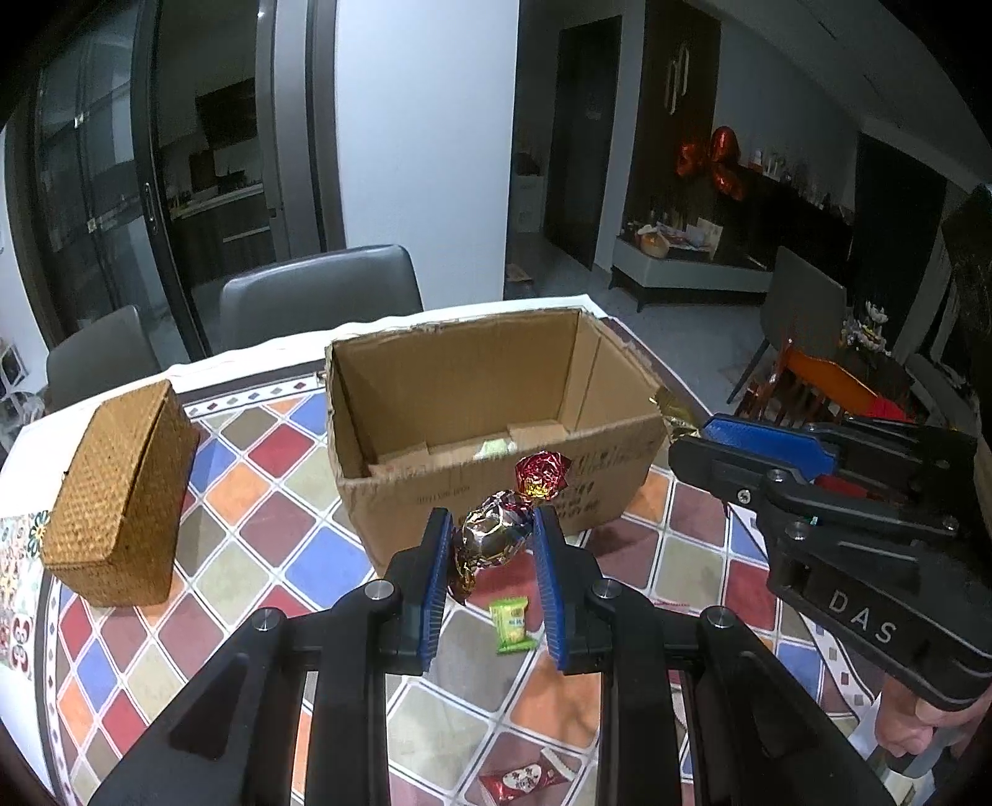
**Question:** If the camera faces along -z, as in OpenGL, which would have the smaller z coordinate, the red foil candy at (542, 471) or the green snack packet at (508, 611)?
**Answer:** the green snack packet

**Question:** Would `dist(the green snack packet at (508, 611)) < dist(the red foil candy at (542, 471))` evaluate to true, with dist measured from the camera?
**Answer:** no

